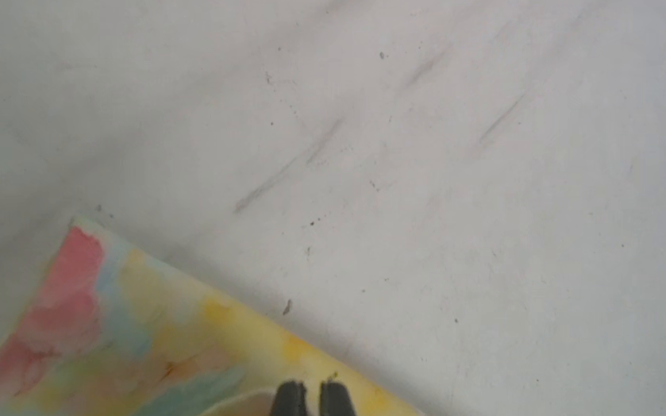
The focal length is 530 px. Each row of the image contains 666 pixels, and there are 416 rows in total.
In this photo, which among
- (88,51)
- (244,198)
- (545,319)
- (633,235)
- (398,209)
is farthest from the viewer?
(633,235)

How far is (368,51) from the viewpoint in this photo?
167mm

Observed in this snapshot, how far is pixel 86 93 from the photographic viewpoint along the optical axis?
124mm

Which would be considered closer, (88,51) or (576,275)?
(88,51)

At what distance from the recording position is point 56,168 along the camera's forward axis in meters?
0.122

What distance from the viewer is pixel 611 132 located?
237 millimetres

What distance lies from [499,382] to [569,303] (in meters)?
0.044

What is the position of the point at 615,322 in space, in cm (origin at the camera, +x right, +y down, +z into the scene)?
(11.4, 4.1, 23.5)

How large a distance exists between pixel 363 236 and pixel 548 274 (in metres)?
0.085

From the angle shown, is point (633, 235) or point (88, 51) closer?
point (88, 51)

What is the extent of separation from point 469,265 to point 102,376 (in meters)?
0.118

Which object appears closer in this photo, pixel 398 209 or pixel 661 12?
pixel 398 209

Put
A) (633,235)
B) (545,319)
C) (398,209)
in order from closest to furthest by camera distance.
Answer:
(398,209), (545,319), (633,235)

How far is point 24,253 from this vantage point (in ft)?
0.393

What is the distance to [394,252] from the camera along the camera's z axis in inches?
6.85

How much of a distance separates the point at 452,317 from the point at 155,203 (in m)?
0.104

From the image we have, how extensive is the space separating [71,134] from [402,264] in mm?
103

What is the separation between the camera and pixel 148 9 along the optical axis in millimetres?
130

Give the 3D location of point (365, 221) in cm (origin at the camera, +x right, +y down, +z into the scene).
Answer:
(1.0, 0.2, 16.8)

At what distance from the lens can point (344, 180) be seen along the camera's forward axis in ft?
0.536

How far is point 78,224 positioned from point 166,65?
0.042m

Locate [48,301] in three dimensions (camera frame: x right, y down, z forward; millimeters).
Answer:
(-64, 19, 122)

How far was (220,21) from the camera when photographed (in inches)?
5.53
